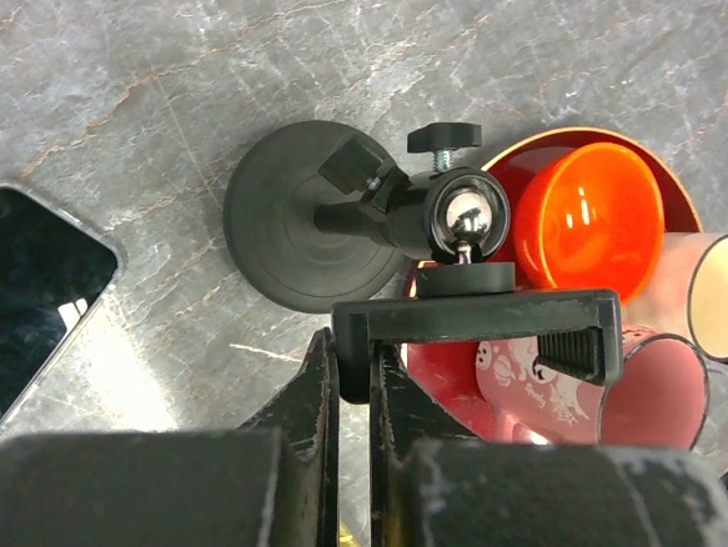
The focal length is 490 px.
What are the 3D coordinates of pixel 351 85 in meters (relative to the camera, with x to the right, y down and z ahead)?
(-0.008, -0.118, 0.308)

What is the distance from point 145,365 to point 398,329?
0.696ft

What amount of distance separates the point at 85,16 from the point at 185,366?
19.4 cm

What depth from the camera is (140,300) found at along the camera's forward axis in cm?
27.4

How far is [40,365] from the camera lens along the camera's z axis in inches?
9.96

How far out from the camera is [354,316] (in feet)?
0.393

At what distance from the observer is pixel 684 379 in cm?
28.7

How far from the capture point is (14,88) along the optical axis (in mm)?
242

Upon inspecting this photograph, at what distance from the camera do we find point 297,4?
0.951 ft

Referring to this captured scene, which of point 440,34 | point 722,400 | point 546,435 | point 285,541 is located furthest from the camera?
point 722,400

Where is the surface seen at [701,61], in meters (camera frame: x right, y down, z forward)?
(0.295, -0.186, 0.425)

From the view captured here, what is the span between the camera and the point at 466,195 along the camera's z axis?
13.2cm

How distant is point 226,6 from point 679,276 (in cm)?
32.9

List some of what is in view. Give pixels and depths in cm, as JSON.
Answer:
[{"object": "bracket", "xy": [482, 319], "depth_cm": 11.9}]

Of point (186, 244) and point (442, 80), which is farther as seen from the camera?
point (442, 80)

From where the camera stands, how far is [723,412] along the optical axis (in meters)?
0.490

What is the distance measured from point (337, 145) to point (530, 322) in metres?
0.198

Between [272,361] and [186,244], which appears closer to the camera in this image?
[186,244]
